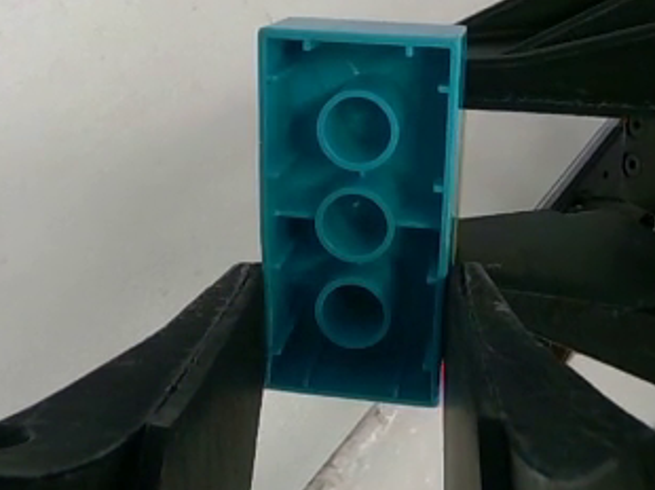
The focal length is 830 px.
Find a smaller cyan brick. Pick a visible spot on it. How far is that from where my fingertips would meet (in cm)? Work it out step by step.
Where the fingertips would meet: pixel (343, 285), depth ≈ 14.9 cm
Smaller cyan brick: pixel (362, 98), depth ≈ 12.8 cm
Ahead = object depth − fingertip depth = 12.8 − 14.9 = -2.1 cm
Right of the fingertips ≈ 0.4 cm
Down from the fingertips ≈ -3.1 cm
Straight-line distance = √(ahead² + right² + down²) = √((-2.1)² + 0.4² + (-3.1)²) = 3.8 cm
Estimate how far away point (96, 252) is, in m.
0.347
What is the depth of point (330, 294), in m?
0.143
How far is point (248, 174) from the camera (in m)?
0.399
